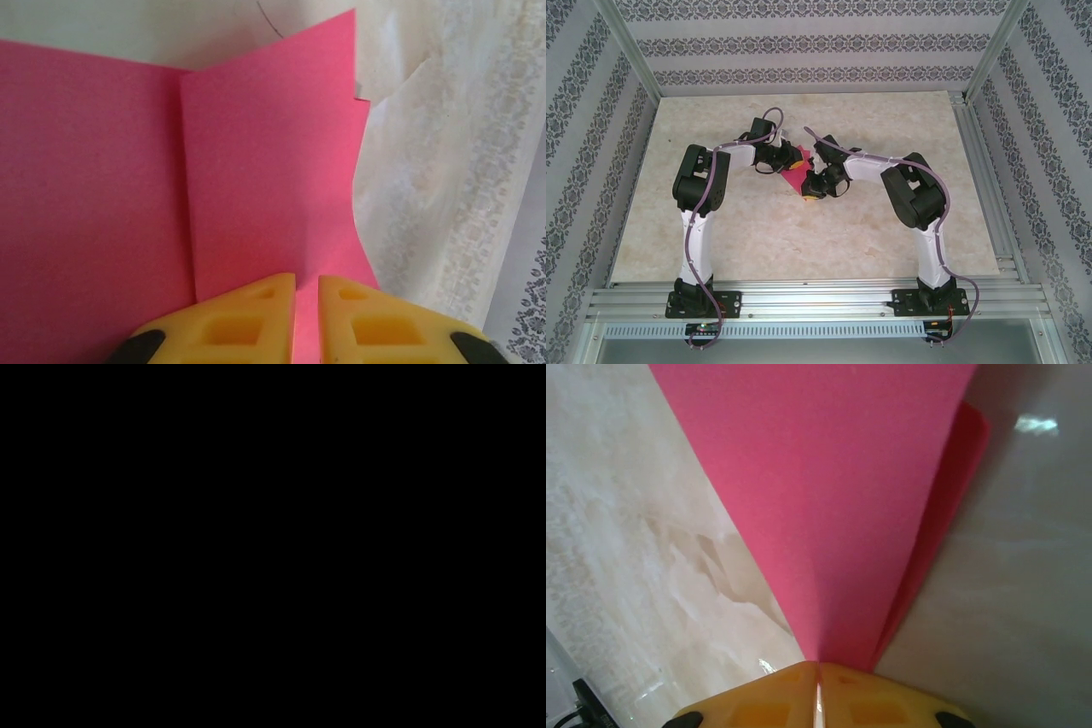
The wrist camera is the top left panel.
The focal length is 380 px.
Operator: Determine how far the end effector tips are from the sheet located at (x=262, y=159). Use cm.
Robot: 3.7
